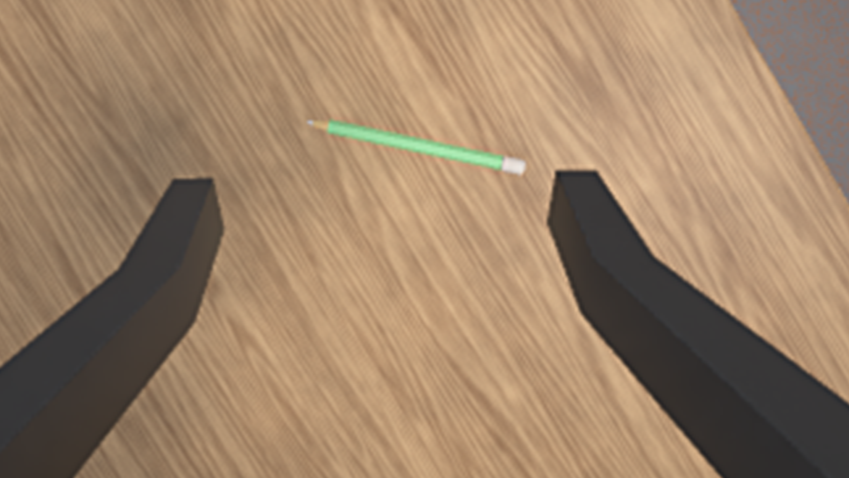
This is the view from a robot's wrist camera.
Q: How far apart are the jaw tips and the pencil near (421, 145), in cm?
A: roughly 23.8 cm
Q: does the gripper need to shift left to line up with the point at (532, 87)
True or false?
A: false
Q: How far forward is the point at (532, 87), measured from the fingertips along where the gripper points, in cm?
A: roughly 21.9 cm
